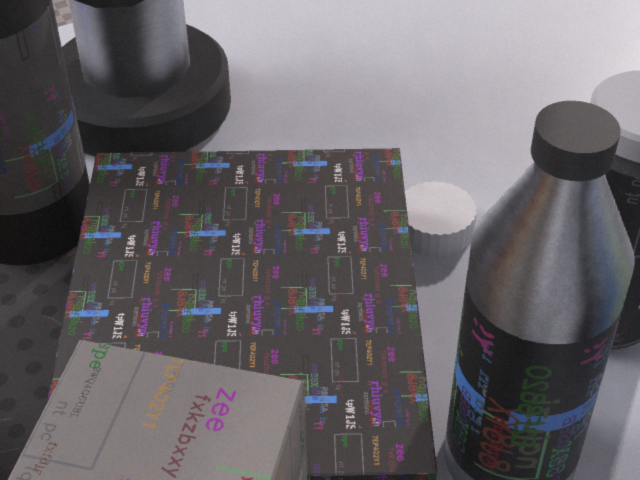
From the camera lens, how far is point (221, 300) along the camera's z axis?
512 millimetres

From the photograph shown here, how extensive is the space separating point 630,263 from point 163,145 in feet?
1.13

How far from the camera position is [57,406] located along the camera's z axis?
0.31 meters

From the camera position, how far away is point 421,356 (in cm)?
48.7

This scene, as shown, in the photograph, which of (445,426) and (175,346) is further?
(445,426)

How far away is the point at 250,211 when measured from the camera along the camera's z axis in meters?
0.56

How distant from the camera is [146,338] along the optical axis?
49.6 cm

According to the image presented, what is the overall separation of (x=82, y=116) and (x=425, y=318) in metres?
0.25

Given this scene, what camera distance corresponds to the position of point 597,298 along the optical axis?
1.327 ft

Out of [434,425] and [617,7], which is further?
[617,7]

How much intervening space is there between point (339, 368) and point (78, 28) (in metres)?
0.30

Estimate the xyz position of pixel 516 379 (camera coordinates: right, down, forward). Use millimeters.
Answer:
(80, 57, 437)

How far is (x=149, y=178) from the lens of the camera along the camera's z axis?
0.57m

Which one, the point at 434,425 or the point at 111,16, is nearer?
the point at 434,425

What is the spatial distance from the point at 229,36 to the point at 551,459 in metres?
0.43

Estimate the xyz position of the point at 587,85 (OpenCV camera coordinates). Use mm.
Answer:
(184, -106, 740)

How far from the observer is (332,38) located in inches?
30.80
